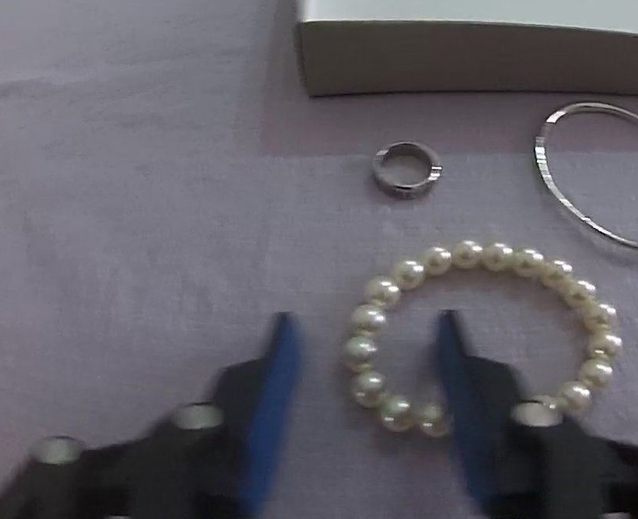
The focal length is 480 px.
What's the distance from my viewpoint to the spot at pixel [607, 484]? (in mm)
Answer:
Depth: 62 millimetres.
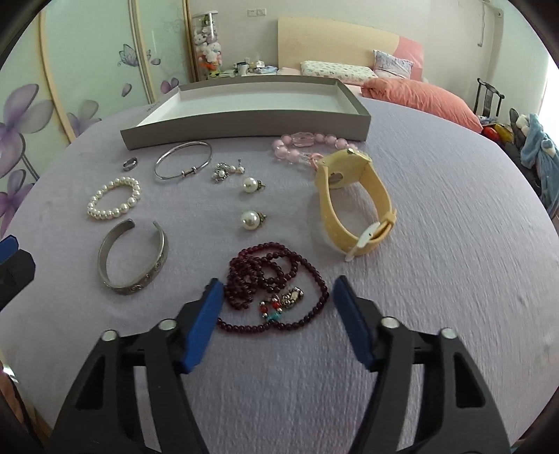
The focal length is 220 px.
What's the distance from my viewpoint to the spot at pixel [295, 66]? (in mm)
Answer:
Depth: 1630 millimetres.
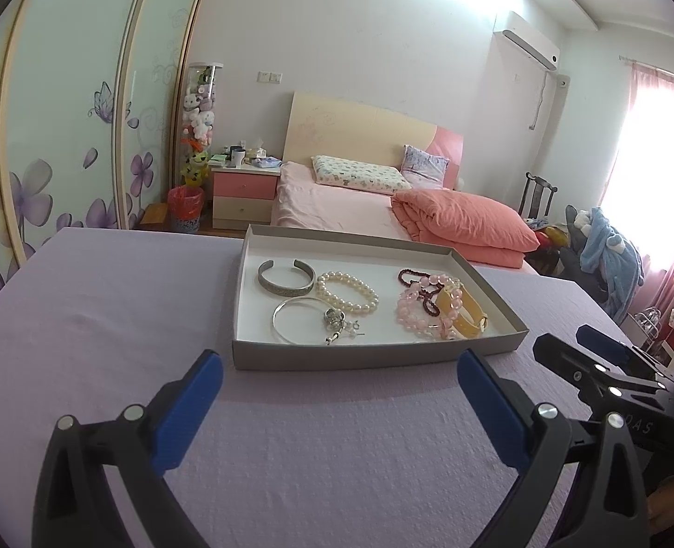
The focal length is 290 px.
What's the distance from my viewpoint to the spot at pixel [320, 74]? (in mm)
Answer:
Depth: 1733 millimetres.
